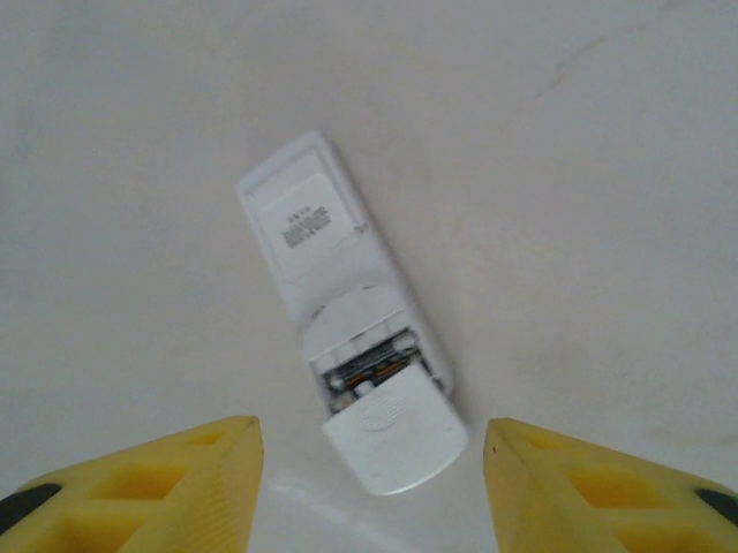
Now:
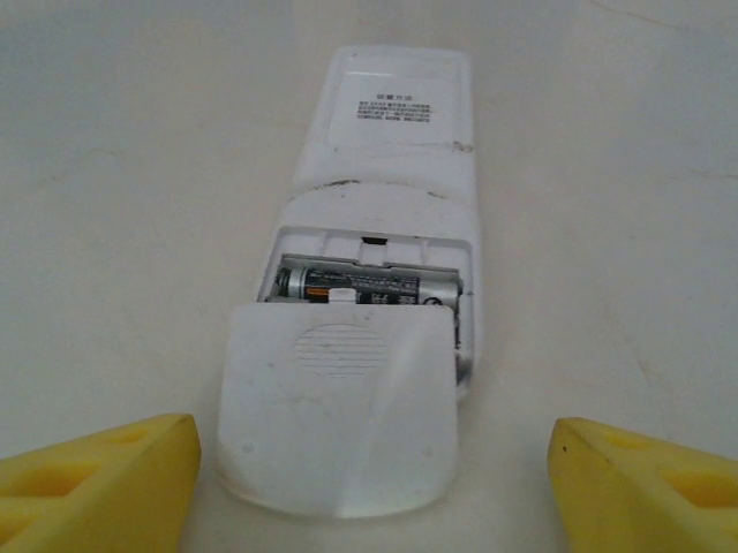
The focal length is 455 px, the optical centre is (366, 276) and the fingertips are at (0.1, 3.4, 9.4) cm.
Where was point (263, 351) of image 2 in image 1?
[351, 435]
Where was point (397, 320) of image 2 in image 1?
[399, 384]
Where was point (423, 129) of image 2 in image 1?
[331, 230]
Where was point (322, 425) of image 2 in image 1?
[396, 448]
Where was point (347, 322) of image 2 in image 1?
[375, 396]
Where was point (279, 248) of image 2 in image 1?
[316, 371]
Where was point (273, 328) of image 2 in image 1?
[348, 423]
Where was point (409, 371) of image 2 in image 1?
[417, 401]
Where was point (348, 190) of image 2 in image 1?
[325, 315]
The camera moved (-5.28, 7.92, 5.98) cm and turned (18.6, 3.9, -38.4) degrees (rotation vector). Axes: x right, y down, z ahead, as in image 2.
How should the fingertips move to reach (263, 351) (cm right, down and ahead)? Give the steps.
Same point in image 1: (351, 435)
Lens distortion: small
Corrected for the turn = (351, 435) rotated by (-18.6, -3.9, 38.4) degrees = (148, 553)
Parallax in y = 553 - 351 = 202 px
Pixels from centre = 553 - 276 = 277 px
Depth = (focal length * move down - pixels from centre * move ahead) / parallax = (455 * 7.92 - 277 * 5.98) / 202 = (3603.6 - 1656.46) / 202 = 1947.14 / 202 = 9.6 cm
Right of the camera = (x - centre x) * depth / focal length = (263 - 366) * 9.6 / 455 = -2.2 cm
Down from the camera = (y - centre y) * depth / focal length = (351 - 276) * 9.6 / 455 = 1.6 cm
From the fingertips = (right, down, depth) - fingertips = (-2.2, 1.6, 9.6) - (0.1, 3.4, 9.4) = (-2.3, -1.8, 0.2) cm
Would closing now pinch that exact spot? maybe
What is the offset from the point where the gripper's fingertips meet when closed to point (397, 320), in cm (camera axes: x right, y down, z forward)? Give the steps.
Same point in image 1: (399, 384)
Lens distortion: small
Corrected for the turn = (399, 384) rotated by (-18.6, -3.9, 38.4) degrees = (235, 534)
Parallax in y = 534 - 320 = 214 px
Pixels from centre = 534 - 276 = 258 px
Depth = (focal length * move down - pixels from centre * move ahead) / parallax = (455 * 7.92 - 258 * 5.98) / 214 = (3603.6 - 1542.84) / 214 = 2060.76 / 214 = 9.6 cm
Right of the camera = (x - centre x) * depth / focal length = (397 - 366) * 9.6 / 455 = 0.7 cm
Down from the camera = (y - centre y) * depth / focal length = (320 - 276) * 9.6 / 455 = 0.9 cm
From the fingertips = (right, down, depth) - fingertips = (0.7, 0.9, 9.6) - (0.1, 3.4, 9.4) = (0.6, -2.5, 0.2) cm
Would closing now pinch that exact spot? no
